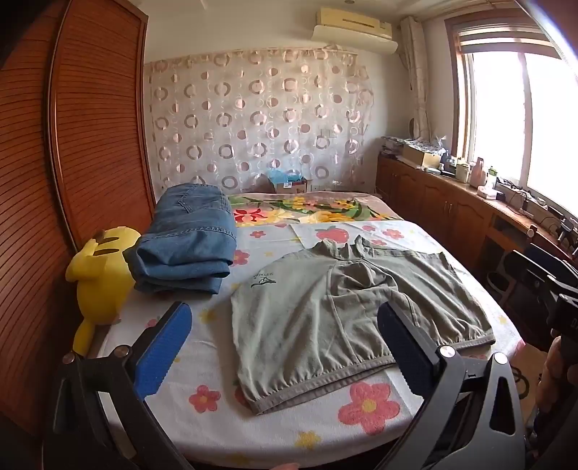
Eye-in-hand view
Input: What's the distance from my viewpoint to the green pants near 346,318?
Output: The picture puts the green pants near 346,318 at a depth of 28.2 cm.
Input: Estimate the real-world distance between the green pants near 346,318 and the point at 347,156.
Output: Measured in 3D, the distance from the green pants near 346,318 to the point at 347,156 is 210.5 cm.
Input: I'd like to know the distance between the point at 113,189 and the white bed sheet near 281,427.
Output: Straight-line distance, the point at 113,189 to the white bed sheet near 281,427: 107.7 cm.
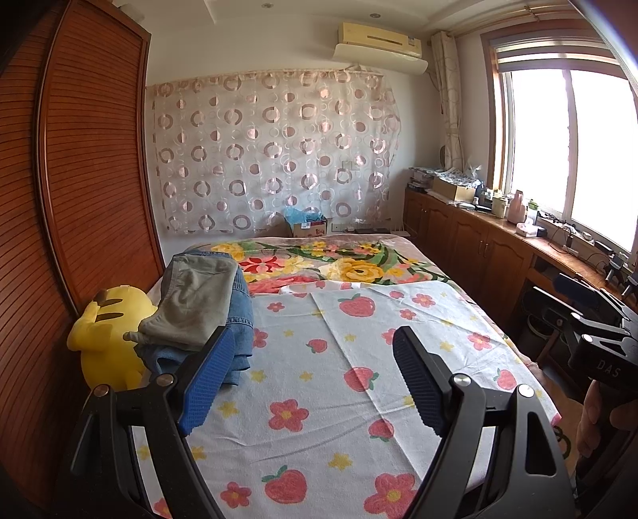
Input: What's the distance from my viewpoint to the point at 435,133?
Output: The picture puts the point at 435,133 at a depth of 196.4 cm.
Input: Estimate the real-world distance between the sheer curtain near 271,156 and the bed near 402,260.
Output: Measured in 3D, the distance from the sheer curtain near 271,156 to the bed near 402,260 is 136.4 cm.
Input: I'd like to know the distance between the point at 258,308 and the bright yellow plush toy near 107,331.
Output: Straight-line distance, the point at 258,308 to the bright yellow plush toy near 107,331: 40.0 cm.
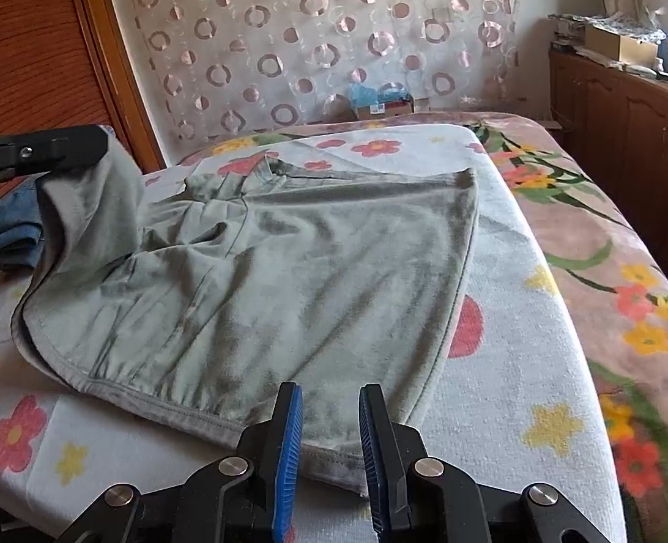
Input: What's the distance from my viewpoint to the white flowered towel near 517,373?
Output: The picture puts the white flowered towel near 517,373 at a depth of 15.3 cm.
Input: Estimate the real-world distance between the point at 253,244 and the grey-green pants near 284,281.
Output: Measured in 3D, the distance from the point at 253,244 to the grey-green pants near 284,281 is 5.5 cm.
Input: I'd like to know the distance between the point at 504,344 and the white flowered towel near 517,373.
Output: Straight-line distance, the point at 504,344 to the white flowered towel near 517,373: 1.7 cm.
